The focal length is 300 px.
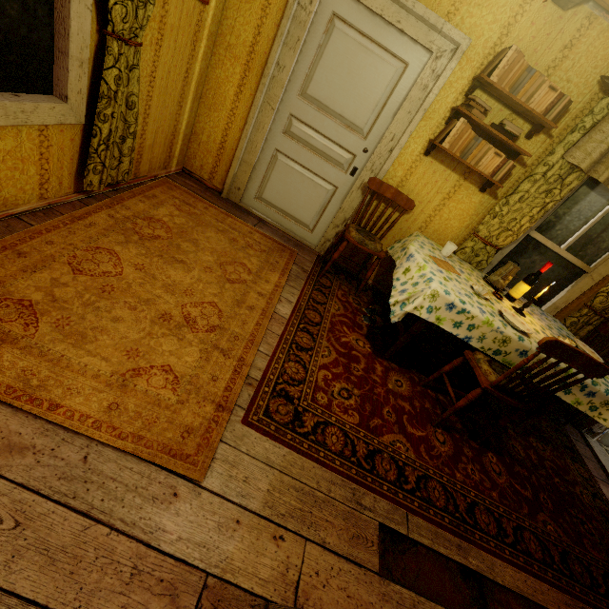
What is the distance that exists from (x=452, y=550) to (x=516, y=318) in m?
1.79

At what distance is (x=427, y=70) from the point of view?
8.94 ft

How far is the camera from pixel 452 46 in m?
2.61

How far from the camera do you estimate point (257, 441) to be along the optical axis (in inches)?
65.9

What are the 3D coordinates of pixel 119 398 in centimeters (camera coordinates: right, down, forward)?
(-90, 46, 148)

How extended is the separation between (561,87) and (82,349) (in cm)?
407

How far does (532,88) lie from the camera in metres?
2.47

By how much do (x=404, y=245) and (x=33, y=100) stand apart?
9.85 feet

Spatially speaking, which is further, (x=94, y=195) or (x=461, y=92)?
(x=461, y=92)

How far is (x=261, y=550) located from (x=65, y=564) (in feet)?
2.34

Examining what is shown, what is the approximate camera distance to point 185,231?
2.76 meters

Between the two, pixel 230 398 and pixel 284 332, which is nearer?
pixel 230 398

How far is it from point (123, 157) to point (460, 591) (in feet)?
12.0

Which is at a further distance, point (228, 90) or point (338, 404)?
point (228, 90)

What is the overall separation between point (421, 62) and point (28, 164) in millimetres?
3178

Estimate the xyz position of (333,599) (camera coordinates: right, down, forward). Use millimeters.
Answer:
(126, 1279, 1318)

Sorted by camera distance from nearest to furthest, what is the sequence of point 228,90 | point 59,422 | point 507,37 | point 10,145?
point 59,422
point 10,145
point 507,37
point 228,90

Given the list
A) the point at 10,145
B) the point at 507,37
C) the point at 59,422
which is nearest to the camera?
the point at 59,422

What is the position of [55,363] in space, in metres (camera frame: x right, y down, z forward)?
(-1.19, 0.28, 1.45)

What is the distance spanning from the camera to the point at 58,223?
2.11m

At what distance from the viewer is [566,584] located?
1951 millimetres

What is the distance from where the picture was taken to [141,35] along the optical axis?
2016 millimetres

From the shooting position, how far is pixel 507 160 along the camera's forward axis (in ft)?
9.01
